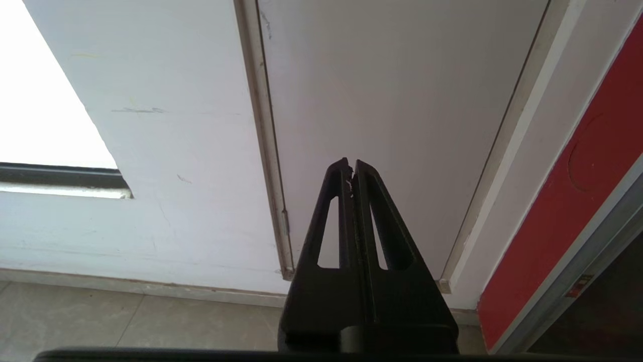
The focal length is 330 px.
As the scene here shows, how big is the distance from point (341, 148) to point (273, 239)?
0.380m

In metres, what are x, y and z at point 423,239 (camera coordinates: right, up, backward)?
(0.300, -0.166, -0.963)

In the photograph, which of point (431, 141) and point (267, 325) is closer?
point (431, 141)

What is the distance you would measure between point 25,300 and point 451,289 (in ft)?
5.221

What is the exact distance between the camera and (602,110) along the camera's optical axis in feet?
1.883

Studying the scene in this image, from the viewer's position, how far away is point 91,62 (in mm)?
673

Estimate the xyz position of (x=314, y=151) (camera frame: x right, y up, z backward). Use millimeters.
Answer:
(-18, 77, -800)

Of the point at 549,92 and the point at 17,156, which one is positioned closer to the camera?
the point at 549,92

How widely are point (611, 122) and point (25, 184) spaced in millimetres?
1454

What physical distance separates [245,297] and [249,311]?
2.27 inches

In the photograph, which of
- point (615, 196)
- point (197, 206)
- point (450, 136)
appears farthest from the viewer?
point (197, 206)

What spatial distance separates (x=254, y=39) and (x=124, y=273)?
1.049 m

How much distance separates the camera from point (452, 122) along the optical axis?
0.710m

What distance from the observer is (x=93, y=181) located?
0.963 m

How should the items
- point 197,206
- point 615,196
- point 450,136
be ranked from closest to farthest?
1. point 615,196
2. point 450,136
3. point 197,206

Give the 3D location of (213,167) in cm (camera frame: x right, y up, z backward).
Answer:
(-27.1, 4.0, -82.6)

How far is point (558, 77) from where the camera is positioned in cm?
59.0

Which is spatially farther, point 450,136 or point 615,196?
point 450,136

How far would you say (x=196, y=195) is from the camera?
89.9cm

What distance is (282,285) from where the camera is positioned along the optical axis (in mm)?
1148

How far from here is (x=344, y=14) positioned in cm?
59.5

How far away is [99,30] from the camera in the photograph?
629mm

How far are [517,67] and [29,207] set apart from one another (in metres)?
1.386
